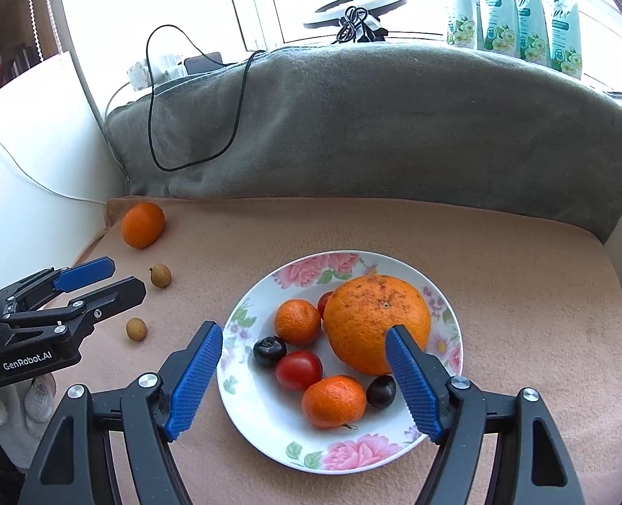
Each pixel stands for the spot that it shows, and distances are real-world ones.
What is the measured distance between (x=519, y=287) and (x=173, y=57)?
1.764 feet

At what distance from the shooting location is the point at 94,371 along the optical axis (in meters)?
0.21

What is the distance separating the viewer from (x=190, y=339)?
0.772ft

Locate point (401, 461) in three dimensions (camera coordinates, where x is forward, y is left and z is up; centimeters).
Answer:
(13.1, -6.2, -13.7)

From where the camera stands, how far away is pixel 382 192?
0.29 meters

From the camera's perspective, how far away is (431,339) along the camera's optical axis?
176 millimetres

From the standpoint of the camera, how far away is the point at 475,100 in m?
0.18

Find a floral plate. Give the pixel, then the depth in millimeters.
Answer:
(256, 414), 157 millimeters

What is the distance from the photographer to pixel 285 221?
12.90 inches

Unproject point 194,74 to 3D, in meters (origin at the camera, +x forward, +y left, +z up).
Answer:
(0.260, 0.142, 0.223)

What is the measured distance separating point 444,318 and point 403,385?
0.11 m

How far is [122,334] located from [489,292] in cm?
39.2

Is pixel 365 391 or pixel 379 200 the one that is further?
pixel 379 200

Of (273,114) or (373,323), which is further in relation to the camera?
(273,114)

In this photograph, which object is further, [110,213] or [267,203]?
[110,213]

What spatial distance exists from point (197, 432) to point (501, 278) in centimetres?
30.3

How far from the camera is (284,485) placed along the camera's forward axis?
13.1 centimetres

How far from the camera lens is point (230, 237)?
1.082 feet
